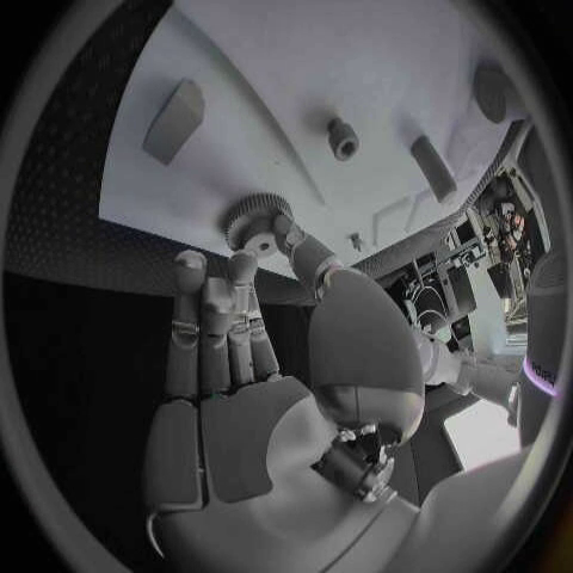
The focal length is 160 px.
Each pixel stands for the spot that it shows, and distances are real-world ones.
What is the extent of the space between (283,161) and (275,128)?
2.1 centimetres

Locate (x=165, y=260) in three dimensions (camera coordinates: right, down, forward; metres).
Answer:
(-0.124, -0.022, 0.144)

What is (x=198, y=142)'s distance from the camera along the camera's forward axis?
63mm

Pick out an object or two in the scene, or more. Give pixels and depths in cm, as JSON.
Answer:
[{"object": "small grey toothed gear", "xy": [251, 217], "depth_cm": 11.4}]

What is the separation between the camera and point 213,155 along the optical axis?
0.07 m

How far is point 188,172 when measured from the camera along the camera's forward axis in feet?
0.24

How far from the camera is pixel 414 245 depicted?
359 millimetres

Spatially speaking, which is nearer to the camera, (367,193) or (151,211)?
(151,211)

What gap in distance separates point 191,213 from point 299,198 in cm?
8.3

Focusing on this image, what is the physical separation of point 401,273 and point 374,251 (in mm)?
1310

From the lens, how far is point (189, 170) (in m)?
0.07

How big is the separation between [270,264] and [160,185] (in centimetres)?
16.4

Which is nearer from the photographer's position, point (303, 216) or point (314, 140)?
point (314, 140)

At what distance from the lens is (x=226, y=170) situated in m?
0.08

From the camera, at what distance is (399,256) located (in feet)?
1.37

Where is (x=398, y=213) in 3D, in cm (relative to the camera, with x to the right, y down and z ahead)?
(14.7, -7.4, 16.5)

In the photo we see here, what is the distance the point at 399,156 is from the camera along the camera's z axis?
0.08m
